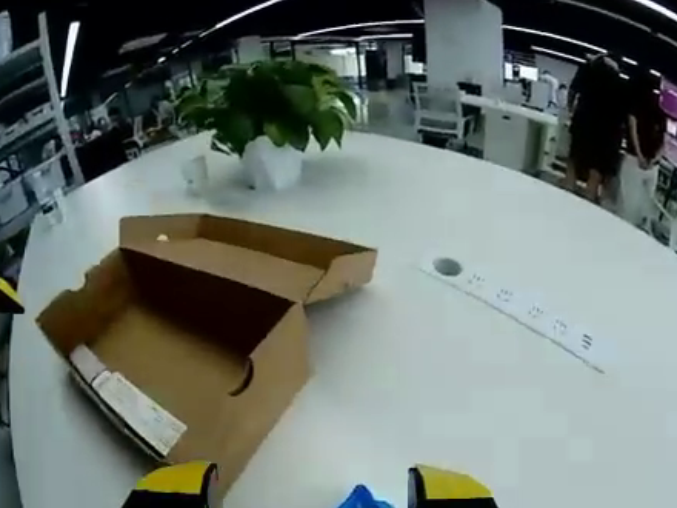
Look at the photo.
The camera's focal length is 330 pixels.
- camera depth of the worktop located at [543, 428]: 8.8 in
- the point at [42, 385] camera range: 10.6 in
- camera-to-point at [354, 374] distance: 11.4 in
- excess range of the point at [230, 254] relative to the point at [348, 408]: 5.4 in
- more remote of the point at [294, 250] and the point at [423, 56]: The point at [423, 56]
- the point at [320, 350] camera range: 12.5 in
